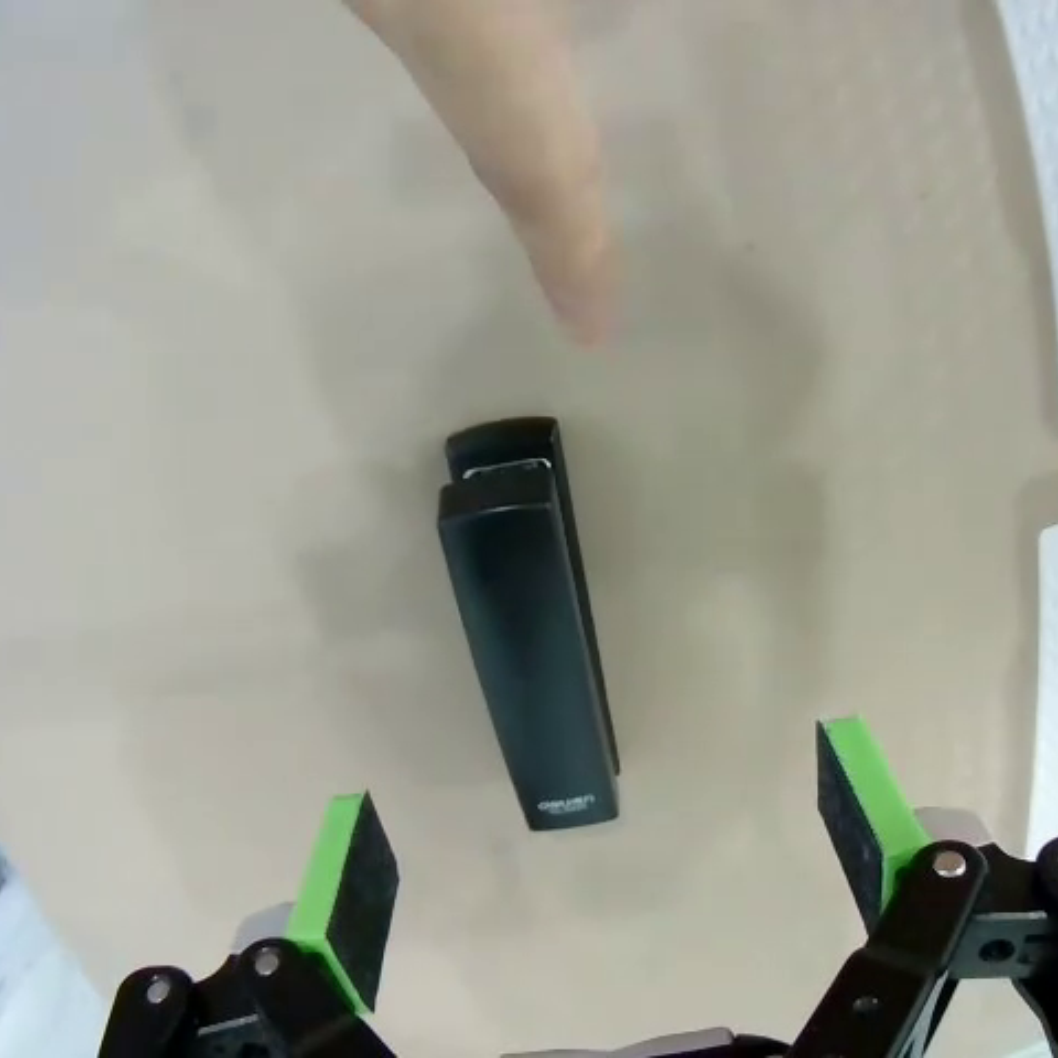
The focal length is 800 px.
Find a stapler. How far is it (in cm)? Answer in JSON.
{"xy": [525, 631], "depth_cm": 19.1}
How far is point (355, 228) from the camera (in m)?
0.21
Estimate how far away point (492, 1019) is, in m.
0.30
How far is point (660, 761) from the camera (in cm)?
26.2
